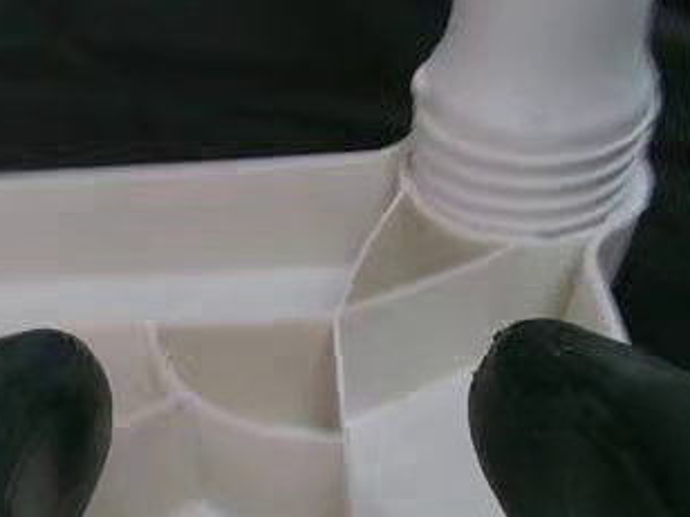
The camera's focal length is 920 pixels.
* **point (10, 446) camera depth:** 7.0 cm
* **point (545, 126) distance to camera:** 18.8 cm
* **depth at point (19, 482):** 6.8 cm
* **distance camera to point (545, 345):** 9.2 cm
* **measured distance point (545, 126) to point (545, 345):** 10.4 cm
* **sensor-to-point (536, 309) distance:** 20.5 cm
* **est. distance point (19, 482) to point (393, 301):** 13.3 cm
